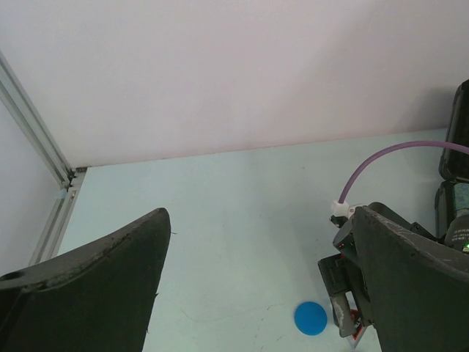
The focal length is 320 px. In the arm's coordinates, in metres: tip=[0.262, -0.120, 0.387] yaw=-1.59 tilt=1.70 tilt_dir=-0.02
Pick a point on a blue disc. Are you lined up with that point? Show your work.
Blue disc: at (311, 315)
Spot straight below the gripper: below the image
Offset right in the image ≈ 0.071 m
Offset up in the image ≈ 0.110 m
Image right, in the arm's axes = (cos(yaw), sin(yaw)) = (cos(-1.59), sin(-1.59)) = (-0.019, -1.000)
Image up, in the arm's axes = (-sin(yaw), cos(yaw)) = (1.000, -0.019)
Move = offset right · image right + offset up · image up = 0.071 · (-0.019, -1.000) + 0.110 · (1.000, -0.019) = (0.109, -0.073) m
Goal = tip + move = (0.262, -0.120) + (0.109, -0.073) = (0.371, -0.193) m
Distance to move = √(0.109² + (-0.073)²) = 0.131 m
Lined up (within 0.02 m)? 0.131 ≥ 0.02, so no
